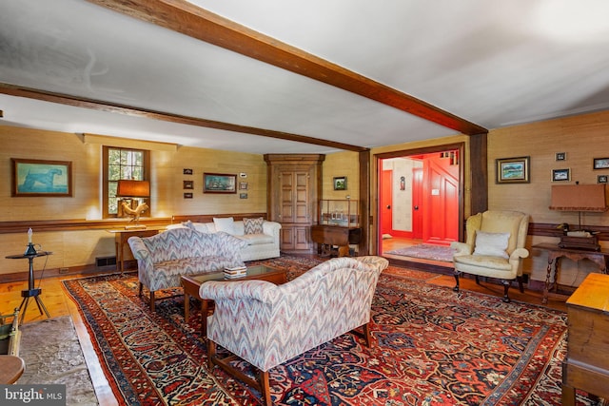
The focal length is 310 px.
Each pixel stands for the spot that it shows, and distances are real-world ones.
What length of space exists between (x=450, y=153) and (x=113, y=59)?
7791mm

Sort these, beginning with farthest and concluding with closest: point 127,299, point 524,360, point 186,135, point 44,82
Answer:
point 186,135, point 127,299, point 44,82, point 524,360

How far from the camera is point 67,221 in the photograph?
17.6 ft

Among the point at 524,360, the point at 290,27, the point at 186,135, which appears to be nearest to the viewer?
the point at 290,27

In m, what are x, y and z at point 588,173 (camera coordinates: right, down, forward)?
(3.77, -0.39, 4.07)

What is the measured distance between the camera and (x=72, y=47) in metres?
2.33

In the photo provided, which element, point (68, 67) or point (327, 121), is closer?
point (68, 67)

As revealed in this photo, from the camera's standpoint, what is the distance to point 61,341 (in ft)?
9.01

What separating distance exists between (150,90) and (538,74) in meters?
3.84

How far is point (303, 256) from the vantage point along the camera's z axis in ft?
23.4

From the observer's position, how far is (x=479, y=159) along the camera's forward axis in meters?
5.09

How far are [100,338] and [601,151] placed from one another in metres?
6.15

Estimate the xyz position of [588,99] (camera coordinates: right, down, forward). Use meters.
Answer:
(3.28, -1.20, 3.54)

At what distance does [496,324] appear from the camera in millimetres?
3178

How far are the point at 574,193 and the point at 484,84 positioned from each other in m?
2.04

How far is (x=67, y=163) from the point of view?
5320 millimetres

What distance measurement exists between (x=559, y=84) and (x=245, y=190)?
6256 mm

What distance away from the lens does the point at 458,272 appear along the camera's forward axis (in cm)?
440

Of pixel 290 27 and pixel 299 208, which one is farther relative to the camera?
pixel 299 208

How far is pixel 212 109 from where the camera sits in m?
3.95

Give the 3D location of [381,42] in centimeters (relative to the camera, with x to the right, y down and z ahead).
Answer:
(56, -117, 223)

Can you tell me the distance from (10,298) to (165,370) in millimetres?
3308

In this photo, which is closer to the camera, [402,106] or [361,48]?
[361,48]
